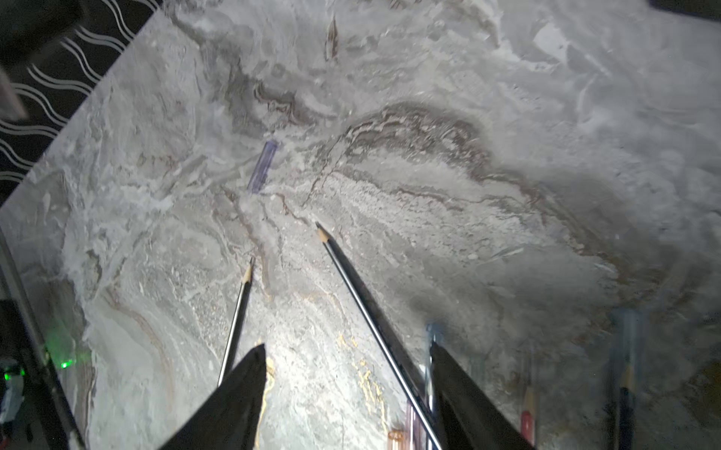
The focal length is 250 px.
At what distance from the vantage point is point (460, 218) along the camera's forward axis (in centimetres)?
18.0

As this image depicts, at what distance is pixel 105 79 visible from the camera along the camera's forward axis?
13.83 inches

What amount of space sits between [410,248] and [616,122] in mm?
157

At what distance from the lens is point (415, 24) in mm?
232

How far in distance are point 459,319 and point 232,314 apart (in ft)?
0.57

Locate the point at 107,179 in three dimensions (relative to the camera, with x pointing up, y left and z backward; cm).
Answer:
(4.5, 28.4, -29.7)

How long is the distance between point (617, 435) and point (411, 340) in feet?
0.36

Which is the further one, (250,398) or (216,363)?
(216,363)

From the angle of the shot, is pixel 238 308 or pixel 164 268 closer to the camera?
pixel 238 308

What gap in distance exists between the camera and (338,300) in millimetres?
189

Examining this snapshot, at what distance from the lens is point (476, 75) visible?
0.20m

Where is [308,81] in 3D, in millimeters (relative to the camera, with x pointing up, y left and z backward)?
(128, 40, -250)

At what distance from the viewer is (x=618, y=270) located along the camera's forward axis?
0.15 metres

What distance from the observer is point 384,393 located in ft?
0.54

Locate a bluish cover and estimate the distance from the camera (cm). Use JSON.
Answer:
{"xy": [264, 165], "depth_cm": 23.7}

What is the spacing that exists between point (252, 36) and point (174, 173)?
169mm

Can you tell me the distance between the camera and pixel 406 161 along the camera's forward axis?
7.92 inches

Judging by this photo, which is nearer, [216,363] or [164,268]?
[216,363]
